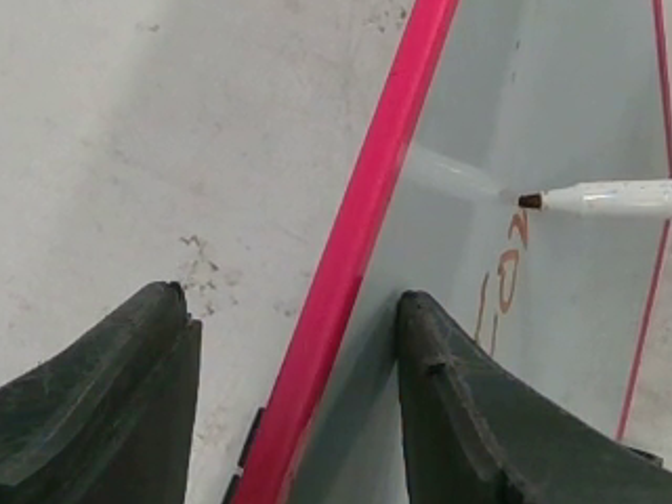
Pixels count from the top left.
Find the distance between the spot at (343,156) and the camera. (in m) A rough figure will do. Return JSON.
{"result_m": 0.43}

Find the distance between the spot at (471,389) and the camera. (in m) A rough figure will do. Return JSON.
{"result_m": 0.10}

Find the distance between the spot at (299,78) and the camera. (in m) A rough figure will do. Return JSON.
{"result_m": 0.44}

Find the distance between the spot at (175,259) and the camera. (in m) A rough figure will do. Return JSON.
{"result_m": 0.41}

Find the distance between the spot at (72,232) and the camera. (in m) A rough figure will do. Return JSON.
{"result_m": 0.41}

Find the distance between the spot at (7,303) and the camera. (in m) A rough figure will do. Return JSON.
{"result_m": 0.40}

